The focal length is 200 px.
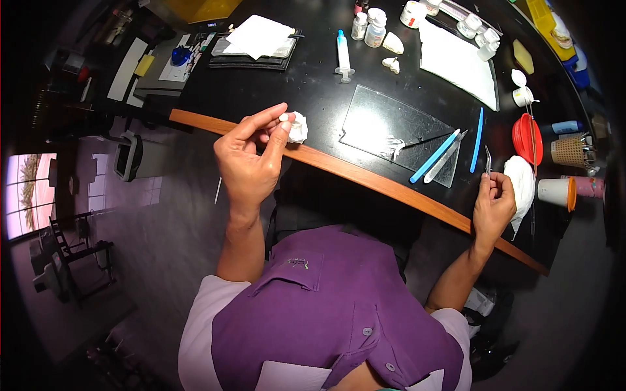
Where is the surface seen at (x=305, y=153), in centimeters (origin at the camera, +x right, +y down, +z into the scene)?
(-1.2, -7.1, 28.5)

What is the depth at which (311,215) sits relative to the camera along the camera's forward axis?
0.539m

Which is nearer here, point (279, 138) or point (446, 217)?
point (279, 138)

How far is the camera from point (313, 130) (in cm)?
28.4

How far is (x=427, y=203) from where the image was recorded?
0.917 feet

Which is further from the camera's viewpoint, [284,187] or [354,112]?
[284,187]

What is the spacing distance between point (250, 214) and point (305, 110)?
0.567ft

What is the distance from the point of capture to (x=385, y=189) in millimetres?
283

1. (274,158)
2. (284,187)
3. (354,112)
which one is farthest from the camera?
(284,187)

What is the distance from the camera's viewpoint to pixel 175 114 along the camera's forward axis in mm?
287

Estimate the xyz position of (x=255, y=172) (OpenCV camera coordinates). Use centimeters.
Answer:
(-6.3, -3.2, 20.9)

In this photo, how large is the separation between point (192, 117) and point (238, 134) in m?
0.178

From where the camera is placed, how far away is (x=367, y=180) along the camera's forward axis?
0.935 ft

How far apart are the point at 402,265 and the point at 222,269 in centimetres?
52.2

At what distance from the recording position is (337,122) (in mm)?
280

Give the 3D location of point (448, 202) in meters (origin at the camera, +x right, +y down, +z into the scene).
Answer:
(0.226, 0.000, 0.280)

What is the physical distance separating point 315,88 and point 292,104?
4.5 centimetres

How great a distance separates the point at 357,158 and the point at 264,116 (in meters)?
0.147

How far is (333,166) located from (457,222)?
0.770 ft

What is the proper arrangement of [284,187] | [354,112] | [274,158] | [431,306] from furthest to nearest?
[284,187]
[431,306]
[354,112]
[274,158]

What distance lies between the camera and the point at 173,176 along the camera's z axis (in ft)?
3.495

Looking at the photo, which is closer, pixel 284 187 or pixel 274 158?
pixel 274 158

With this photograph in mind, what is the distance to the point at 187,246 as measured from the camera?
1199 millimetres
